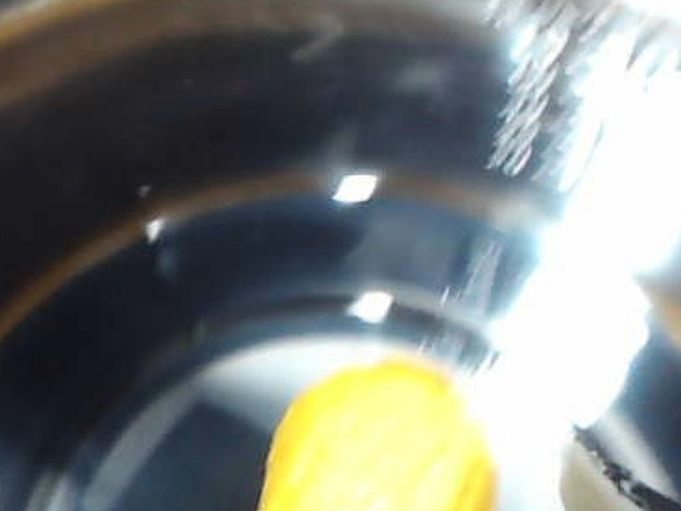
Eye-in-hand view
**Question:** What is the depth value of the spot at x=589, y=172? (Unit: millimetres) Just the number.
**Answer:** 165

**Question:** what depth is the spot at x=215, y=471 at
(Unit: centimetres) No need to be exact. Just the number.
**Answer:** 19

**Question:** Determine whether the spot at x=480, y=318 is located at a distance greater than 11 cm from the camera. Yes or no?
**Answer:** yes

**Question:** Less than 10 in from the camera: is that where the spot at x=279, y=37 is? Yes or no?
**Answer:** yes

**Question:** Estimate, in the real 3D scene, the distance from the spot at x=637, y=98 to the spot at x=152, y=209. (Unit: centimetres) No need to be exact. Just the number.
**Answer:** 10

